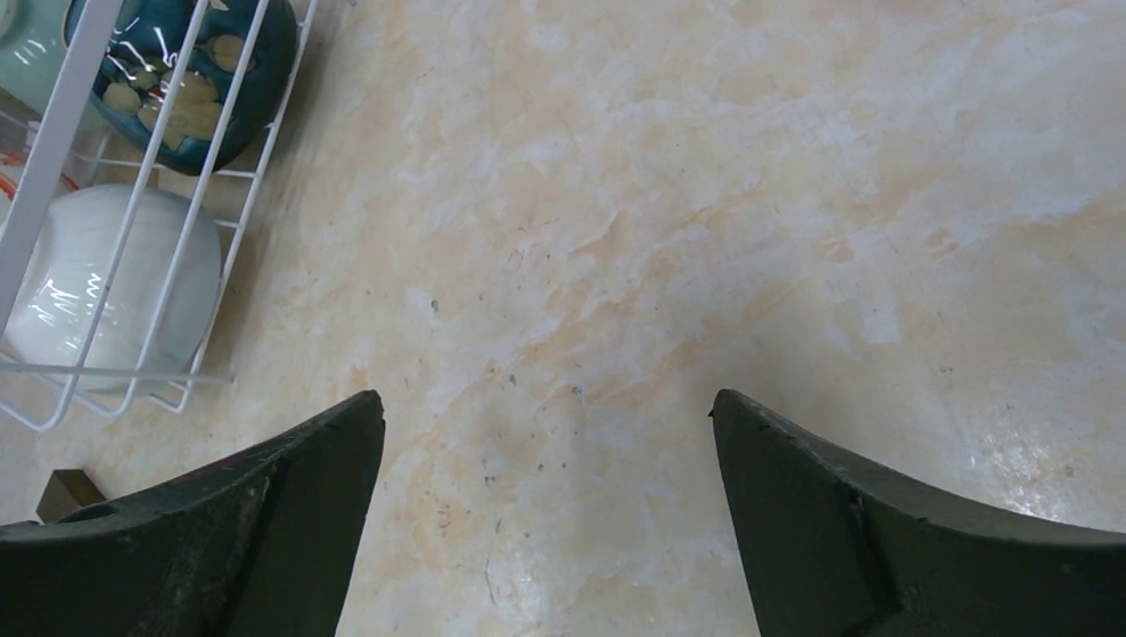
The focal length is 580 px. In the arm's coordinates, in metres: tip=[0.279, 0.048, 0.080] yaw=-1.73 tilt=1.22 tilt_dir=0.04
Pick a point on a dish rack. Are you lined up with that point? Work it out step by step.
Dish rack: at (56, 146)
Where the gripper would land if lowered vertically: (641, 428)
Gap right in the picture ~ -0.191 m
Gap up in the picture ~ 0.107 m
Picture right, in the arm's axes = (cos(yaw), sin(yaw)) = (cos(-1.73), sin(-1.73)) = (-0.159, -0.987)
Picture up, in the arm's axes = (-sin(yaw), cos(yaw)) = (0.987, -0.159)
Move = gap right * picture right + gap up * picture up = -0.191 * (-0.159, -0.987) + 0.107 * (0.987, -0.159) = (0.136, 0.172) m
Goal = tip + move = (0.279, 0.048) + (0.136, 0.172) = (0.415, 0.220) m
Distance to move = sqrt(0.136**2 + 0.172**2) = 0.219 m
Lined up (within 0.02 m)? 0.219 >= 0.02, so no
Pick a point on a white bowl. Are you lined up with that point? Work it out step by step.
White bowl: at (52, 312)
Where the gripper would land if lowered vertically: (641, 428)
Gap right in the picture ~ -0.251 m
Gap up in the picture ~ 0.058 m
Picture right, in the arm's axes = (cos(yaw), sin(yaw)) = (cos(-1.73), sin(-1.73)) = (-0.159, -0.987)
Picture up, in the arm's axes = (-sin(yaw), cos(yaw)) = (0.987, -0.159)
Move = gap right * picture right + gap up * picture up = -0.251 * (-0.159, -0.987) + 0.058 * (0.987, -0.159) = (0.097, 0.239) m
Goal = tip + move = (0.279, 0.048) + (0.097, 0.239) = (0.376, 0.287) m
Distance to move = sqrt(0.097**2 + 0.239**2) = 0.258 m
Lined up (within 0.02 m)? 0.258 >= 0.02, so no
